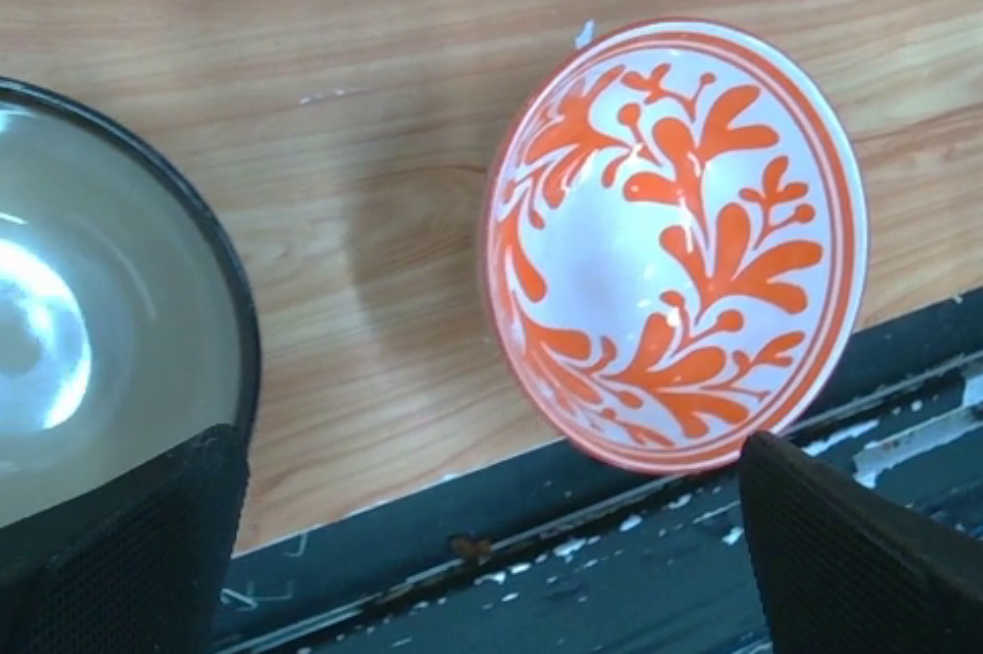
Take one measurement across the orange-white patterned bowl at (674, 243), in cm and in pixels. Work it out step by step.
True span ≈ 11.4 cm
Opposite edges: (676, 21), (676, 473)
Span in the image = 473 - 21 = 452 px
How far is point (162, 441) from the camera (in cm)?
20.4
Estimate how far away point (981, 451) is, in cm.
35.3
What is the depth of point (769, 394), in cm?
24.5
